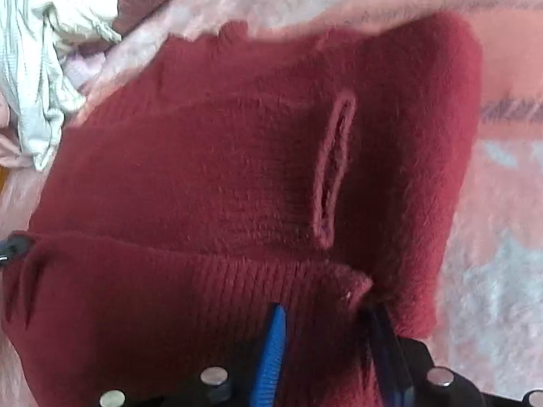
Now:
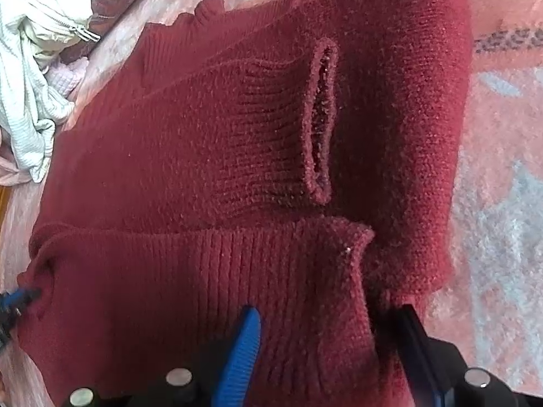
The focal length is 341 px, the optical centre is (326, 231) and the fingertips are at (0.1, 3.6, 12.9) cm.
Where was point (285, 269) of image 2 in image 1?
[286, 304]
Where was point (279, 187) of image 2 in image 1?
[286, 227]
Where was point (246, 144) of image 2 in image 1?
[258, 179]
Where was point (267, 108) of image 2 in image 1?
[281, 147]
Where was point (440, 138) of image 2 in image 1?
[439, 205]
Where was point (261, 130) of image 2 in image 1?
[274, 168]
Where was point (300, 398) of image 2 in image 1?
out of view
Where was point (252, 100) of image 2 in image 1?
[268, 137]
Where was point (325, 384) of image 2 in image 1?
out of view
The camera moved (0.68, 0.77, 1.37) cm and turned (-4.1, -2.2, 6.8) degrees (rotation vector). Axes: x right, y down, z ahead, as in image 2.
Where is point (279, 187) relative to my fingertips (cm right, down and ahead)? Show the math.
Same point in image 1: (286, 227)
Lens distortion: small
With the camera's turn undone = (286, 227) rotated by (4.1, 2.2, -6.8) degrees = (297, 207)
Parallax in y = 207 − 187 = 20 px
Pixels from centre = 207 − 231 = -24 px
Depth = (focal length × move down − pixels from centre × move ahead) / parallax = (341 × 0.77 − (-24) × 1.37) / 20 = (262.57 − (-32.88)) / 20 = 295.45 / 20 = 14.8 cm
Right of the camera = (x − centre x) × depth / focal length = (279 − 326) × 14.8 / 341 = -2.0 cm
Down from the camera = (y − centre y) × depth / focal length = (187 − 231) × 14.8 / 341 = -1.9 cm
From the fingertips = (right, down, depth) − fingertips = (-2.0, -1.9, 14.8) − (0.1, 3.6, 12.9) = (-2.1, -5.5, 1.9) cm
Would the fingertips close on that exact spot? no
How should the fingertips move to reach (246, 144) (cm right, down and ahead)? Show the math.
Same point in image 1: (258, 179)
Lens distortion: too large to triangulate
Depth ≈ 16.0 cm
Right of the camera ≈ -3.9 cm
Down from the camera ≈ -4.2 cm
From the fingertips = (right, down, depth) − fingertips = (-3.9, -4.2, 16.0) − (0.1, 3.6, 12.9) = (-4.0, -7.8, 3.1) cm
Would the fingertips close on that exact spot? no
